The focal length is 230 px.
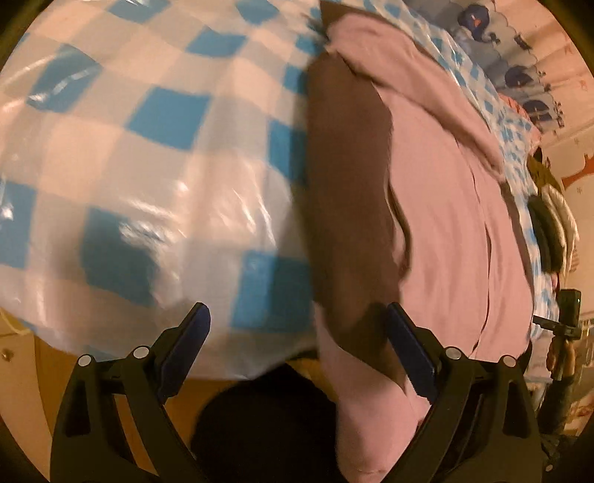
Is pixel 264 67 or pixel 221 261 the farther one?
pixel 264 67

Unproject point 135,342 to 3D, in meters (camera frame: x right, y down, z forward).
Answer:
(-0.092, 0.058, 0.100)

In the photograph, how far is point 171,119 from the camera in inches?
5.05

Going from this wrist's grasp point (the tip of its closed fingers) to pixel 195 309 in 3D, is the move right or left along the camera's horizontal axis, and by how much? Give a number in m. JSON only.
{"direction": "left", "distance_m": 0.046}

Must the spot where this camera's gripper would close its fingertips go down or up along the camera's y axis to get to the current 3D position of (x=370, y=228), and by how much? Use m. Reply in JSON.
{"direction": "up", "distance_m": 0.042}

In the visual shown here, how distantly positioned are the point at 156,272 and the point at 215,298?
3.9cm

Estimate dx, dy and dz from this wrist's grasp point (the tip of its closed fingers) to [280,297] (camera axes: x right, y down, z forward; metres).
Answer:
(-0.009, 0.002, 0.020)

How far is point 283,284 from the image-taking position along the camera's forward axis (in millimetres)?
151

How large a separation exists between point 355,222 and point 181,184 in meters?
0.109

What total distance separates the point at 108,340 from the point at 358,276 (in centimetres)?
15.4

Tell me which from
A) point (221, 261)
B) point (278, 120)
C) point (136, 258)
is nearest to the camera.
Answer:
point (136, 258)

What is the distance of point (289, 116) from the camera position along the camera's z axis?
171 millimetres

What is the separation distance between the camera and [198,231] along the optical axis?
13.0 cm

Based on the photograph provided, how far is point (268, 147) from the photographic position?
0.155 meters

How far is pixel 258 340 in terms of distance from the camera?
146 mm

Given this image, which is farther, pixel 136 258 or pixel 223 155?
pixel 223 155

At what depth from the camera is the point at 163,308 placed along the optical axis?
11.2cm

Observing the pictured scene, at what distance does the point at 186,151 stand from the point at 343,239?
11.5cm

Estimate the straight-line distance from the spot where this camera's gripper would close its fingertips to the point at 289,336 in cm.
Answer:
4.1

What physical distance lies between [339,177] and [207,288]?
0.109m

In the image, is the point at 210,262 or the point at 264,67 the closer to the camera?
the point at 210,262

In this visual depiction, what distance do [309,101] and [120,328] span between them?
224 millimetres

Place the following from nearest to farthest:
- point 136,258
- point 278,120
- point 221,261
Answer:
1. point 136,258
2. point 221,261
3. point 278,120

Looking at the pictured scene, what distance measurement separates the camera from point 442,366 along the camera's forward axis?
0.062 metres

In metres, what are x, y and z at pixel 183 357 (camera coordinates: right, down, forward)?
(-0.045, 0.047, 0.077)

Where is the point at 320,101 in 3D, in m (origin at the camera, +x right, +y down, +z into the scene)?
(0.022, -0.118, 0.170)

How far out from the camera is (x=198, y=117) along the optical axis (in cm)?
13.7
